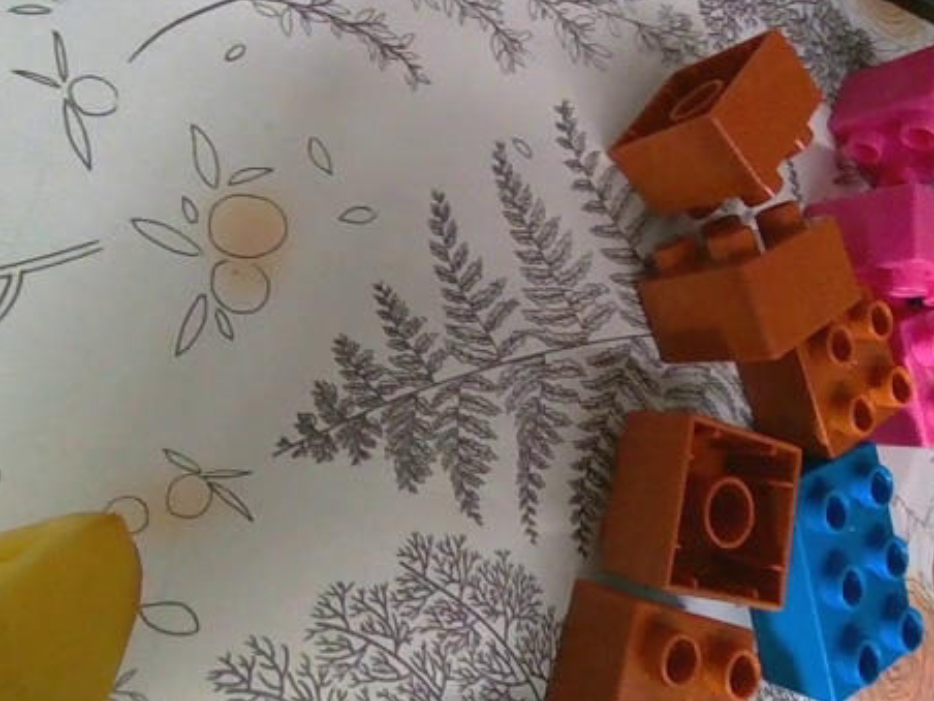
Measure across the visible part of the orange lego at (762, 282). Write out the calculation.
Real span ≈ 4.3 cm
Edge pixels: (649, 325), (846, 252)
Span in pixels = sqrt((846 - 649)^2 + (325 - 252)^2) = 210 px
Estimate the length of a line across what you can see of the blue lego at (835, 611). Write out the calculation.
Real span ≈ 4.7 cm
Edge pixels: (806, 472), (852, 693)
Span in pixels = sqrt((852 - 806)^2 + (693 - 472)^2) = 226 px
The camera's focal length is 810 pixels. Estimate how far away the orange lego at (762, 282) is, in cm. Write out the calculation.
Depth = focal length * real span / span in pixels = 810 * 4.3 / 210 = 16.6 cm
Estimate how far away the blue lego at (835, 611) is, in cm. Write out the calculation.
Depth = focal length * real span / span in pixels = 810 * 4.7 / 226 = 16.8 cm
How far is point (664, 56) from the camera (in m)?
0.19
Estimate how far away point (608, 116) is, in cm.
17.9
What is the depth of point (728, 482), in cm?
15.5
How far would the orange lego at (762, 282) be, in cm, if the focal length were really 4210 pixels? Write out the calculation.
Depth = focal length * real span / span in pixels = 4210 * 4.3 / 210 = 86.2 cm
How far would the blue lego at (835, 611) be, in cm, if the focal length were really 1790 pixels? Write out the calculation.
Depth = focal length * real span / span in pixels = 1790 * 4.7 / 226 = 37.2 cm
